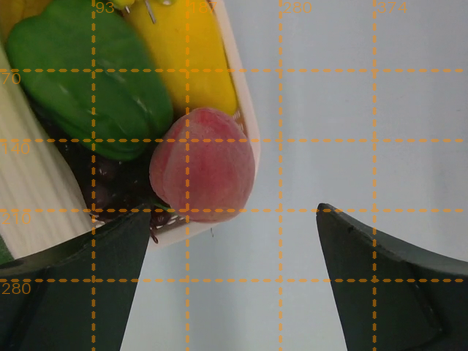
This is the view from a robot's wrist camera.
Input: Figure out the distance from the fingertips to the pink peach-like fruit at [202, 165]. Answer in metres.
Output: The separation between the fingertips and the pink peach-like fruit at [202, 165] measures 0.037 meters.
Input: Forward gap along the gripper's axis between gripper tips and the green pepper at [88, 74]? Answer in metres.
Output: For the fingertips to be even with the green pepper at [88, 74], the arm must advance 0.066 meters.
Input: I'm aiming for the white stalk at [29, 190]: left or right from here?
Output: With respect to the fingers, the white stalk at [29, 190] is located on the left.
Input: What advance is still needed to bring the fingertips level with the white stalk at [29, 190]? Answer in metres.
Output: Moving straight along its axis, the tool tip reaches the level of the white stalk at [29, 190] after 0.013 meters.
